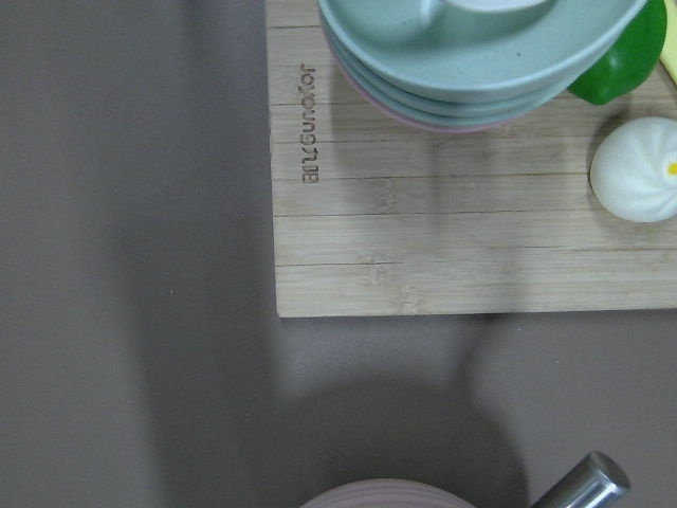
Tell me how far it is between the point at x=125, y=18 and the point at x=518, y=221. In centimeters, please. Digits only. 27.8
Pick the nearer of the point at x=475, y=43 and the point at x=71, y=229. point at x=475, y=43
Estimate the distance between the camera and the point at x=125, y=18. In centimeters, please. Digits only. 30.7
Give me the depth of the point at x=425, y=289. In centimeters, please. Digits only. 31.2
distance from camera to the point at x=63, y=122? In centimeters, please. Digits only. 31.4
Depth of the point at x=543, y=197 from the viewer? In centimeters, please. Digits only. 30.5
